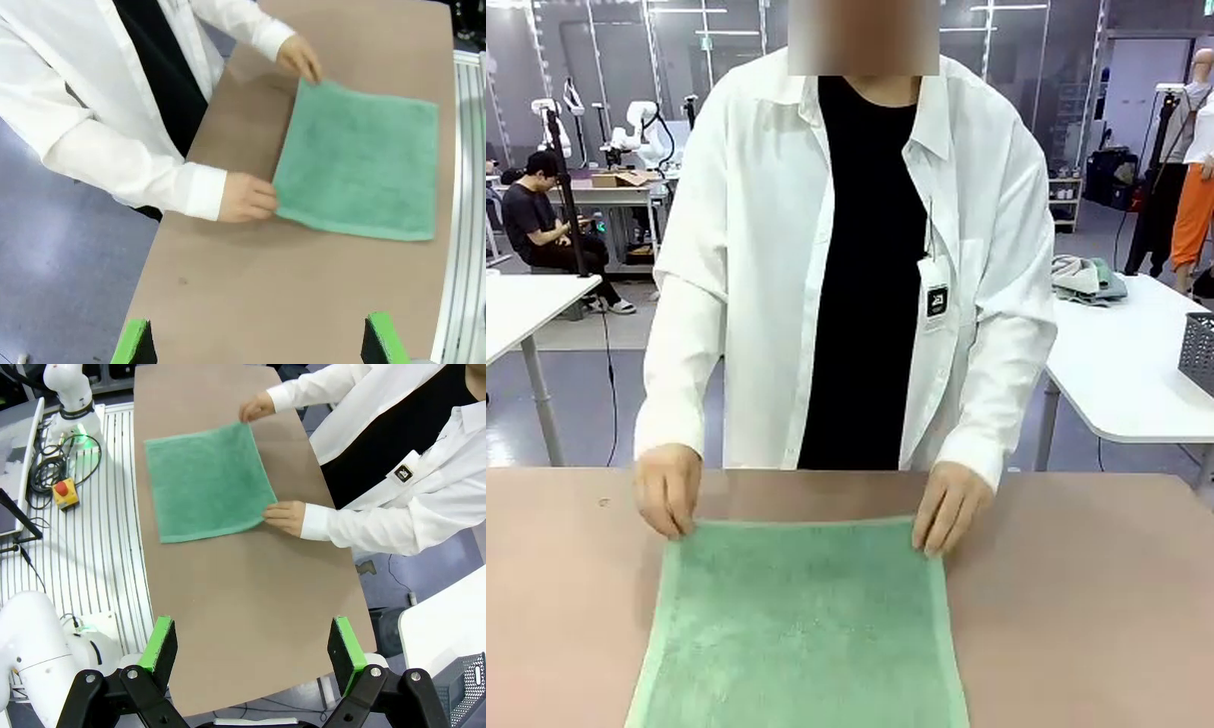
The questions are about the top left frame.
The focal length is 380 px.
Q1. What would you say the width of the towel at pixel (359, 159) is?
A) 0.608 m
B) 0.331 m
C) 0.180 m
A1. B)

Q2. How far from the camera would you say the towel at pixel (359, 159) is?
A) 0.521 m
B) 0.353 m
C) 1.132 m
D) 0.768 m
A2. D)

